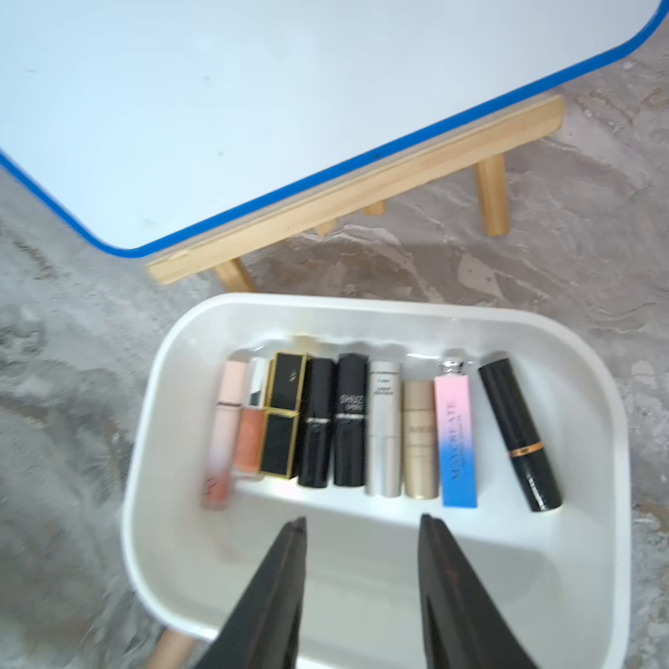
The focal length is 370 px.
lateral and vertical fingertip move to the white storage box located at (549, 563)	Right 10 cm, down 11 cm.
the white storage box distance along gripper axis	7 cm.
